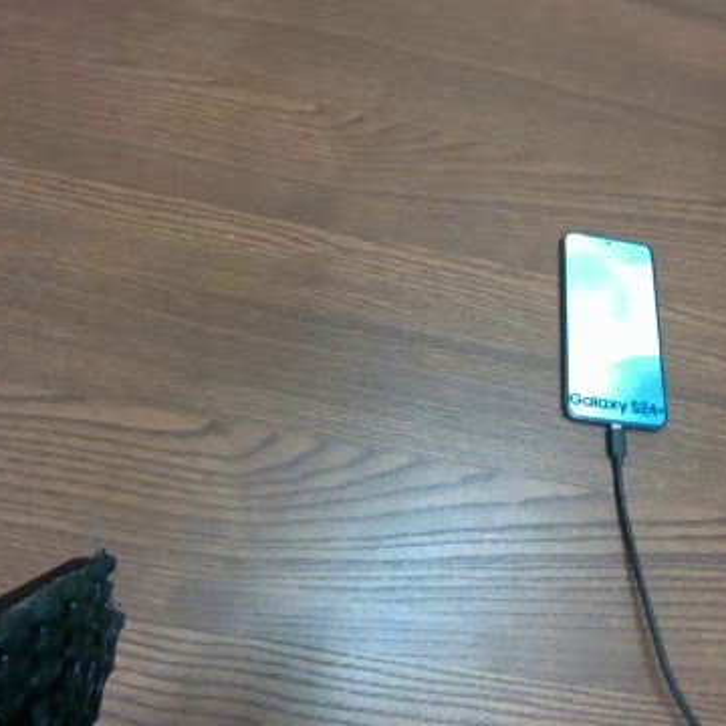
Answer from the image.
The left/right gap between the gripper fingers and the phone at pixel [614, 364] measures 134 mm to the right.
The gripper's remaining advance to be level with the phone at pixel [614, 364] is 358 mm.
